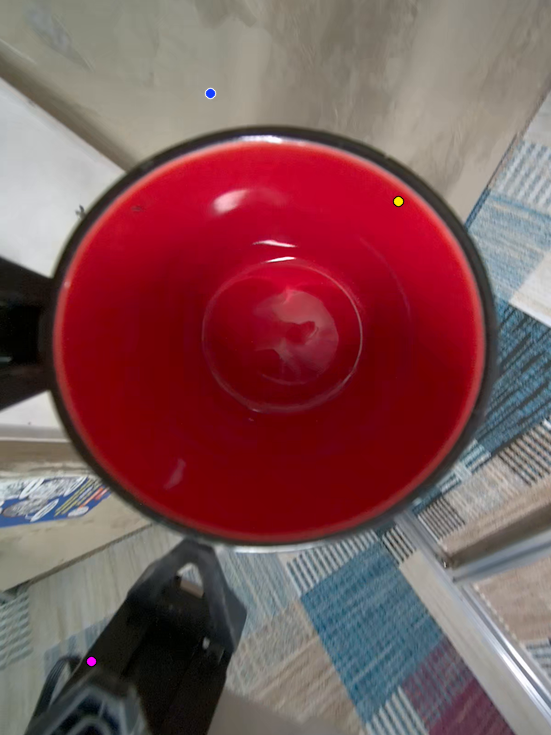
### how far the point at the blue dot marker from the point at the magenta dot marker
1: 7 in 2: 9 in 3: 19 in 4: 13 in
4

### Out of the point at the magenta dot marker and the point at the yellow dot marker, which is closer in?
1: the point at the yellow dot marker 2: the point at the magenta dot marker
1

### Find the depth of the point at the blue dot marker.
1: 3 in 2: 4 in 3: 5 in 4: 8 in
4

